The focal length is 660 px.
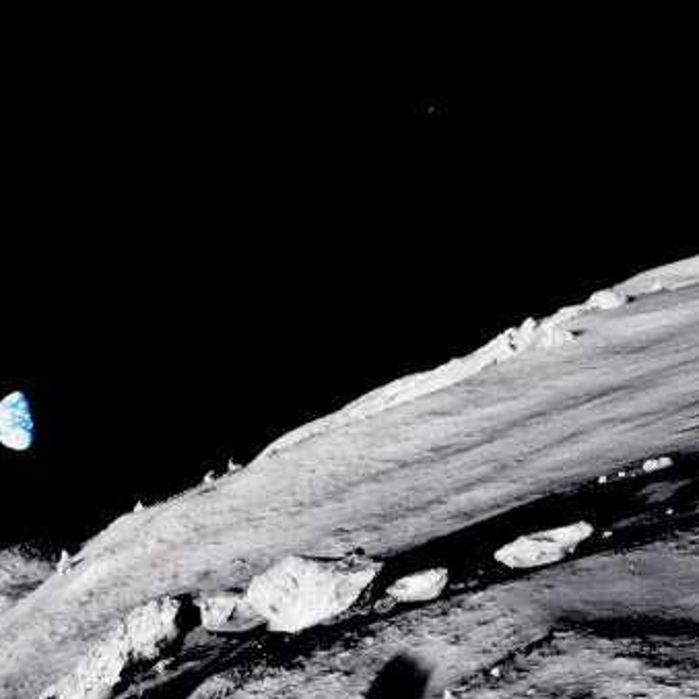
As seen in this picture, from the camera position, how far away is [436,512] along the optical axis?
3752cm

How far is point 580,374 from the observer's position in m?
71.0

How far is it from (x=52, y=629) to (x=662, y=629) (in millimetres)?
67062

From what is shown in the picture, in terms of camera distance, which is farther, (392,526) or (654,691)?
(392,526)

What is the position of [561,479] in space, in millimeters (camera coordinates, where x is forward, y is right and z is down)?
(31692, 9545, 6341)

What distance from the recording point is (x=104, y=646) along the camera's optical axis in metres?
6.59

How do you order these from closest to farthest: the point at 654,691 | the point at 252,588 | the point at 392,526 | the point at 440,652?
the point at 654,691
the point at 440,652
the point at 252,588
the point at 392,526

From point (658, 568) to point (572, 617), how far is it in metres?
0.89

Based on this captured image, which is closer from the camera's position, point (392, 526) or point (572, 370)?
point (392, 526)

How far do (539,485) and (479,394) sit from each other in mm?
45812

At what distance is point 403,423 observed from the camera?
7679 cm

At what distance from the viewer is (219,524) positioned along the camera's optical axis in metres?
67.3

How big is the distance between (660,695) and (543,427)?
48.0 m

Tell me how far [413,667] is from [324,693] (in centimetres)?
86

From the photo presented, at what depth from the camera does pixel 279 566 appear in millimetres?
6199

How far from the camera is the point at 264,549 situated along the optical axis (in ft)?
163

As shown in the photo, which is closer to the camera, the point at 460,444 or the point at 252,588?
the point at 252,588

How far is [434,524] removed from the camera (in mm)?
33834

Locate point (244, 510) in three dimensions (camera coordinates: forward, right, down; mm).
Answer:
(68367, -11471, 17738)

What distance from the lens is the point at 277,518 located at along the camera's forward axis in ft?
194

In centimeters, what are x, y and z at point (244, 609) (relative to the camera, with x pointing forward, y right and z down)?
(659, -112, 279)

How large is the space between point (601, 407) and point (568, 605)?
46.1 meters

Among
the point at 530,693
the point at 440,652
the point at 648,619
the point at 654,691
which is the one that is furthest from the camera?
the point at 440,652
